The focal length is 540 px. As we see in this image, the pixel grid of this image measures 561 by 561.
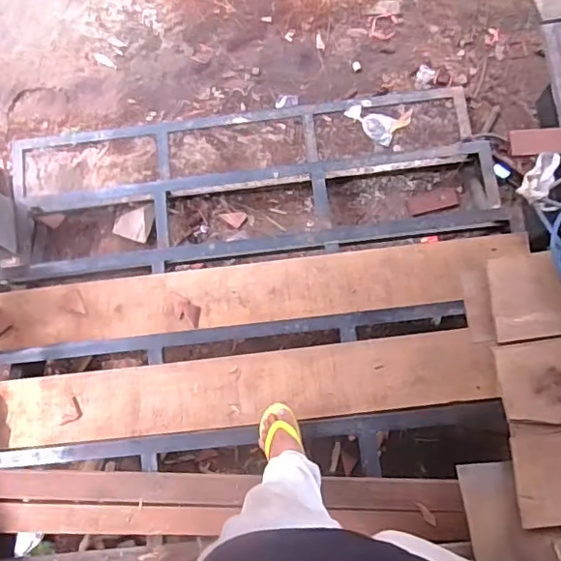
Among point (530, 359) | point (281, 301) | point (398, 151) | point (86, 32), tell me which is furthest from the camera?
point (86, 32)

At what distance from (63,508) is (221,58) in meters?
1.671

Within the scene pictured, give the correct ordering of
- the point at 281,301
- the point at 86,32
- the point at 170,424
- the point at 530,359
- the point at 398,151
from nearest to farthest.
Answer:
the point at 530,359
the point at 170,424
the point at 281,301
the point at 398,151
the point at 86,32

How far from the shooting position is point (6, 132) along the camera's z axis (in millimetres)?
2061

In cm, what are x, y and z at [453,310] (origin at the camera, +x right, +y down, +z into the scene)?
(48.0, 8.9, 153.5)

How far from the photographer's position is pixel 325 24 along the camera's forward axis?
2172 mm

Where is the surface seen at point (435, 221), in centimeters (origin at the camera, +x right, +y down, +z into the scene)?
(47.4, -17.5, 171.1)

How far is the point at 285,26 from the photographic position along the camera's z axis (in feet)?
7.100

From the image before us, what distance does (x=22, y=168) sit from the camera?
2042mm

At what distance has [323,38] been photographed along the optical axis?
7.093 ft

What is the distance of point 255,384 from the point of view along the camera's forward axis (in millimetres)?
1454

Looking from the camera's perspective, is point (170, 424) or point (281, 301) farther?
point (281, 301)

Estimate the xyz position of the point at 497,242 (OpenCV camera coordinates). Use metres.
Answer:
(0.646, -0.109, 1.668)

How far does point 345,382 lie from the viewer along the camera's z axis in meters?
1.467

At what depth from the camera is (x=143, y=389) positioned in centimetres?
145.7

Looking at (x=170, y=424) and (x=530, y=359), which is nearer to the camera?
(x=530, y=359)

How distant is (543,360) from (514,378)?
0.074m

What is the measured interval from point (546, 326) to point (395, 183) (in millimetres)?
946

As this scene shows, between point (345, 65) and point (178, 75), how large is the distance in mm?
639

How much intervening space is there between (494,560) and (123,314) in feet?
3.770

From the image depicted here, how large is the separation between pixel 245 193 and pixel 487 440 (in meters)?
1.181

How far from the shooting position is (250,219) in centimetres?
199.2

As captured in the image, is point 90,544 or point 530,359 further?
point 90,544
